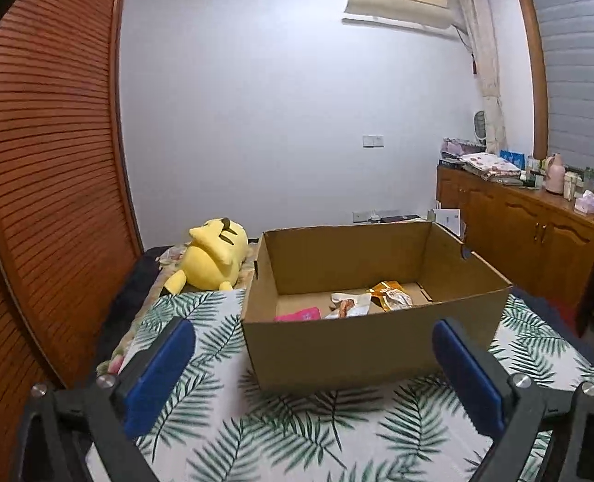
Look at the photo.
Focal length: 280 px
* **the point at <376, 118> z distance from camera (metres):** 1.97
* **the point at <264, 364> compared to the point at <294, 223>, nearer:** point at <264, 364>
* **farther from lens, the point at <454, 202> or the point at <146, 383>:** point at <454, 202>
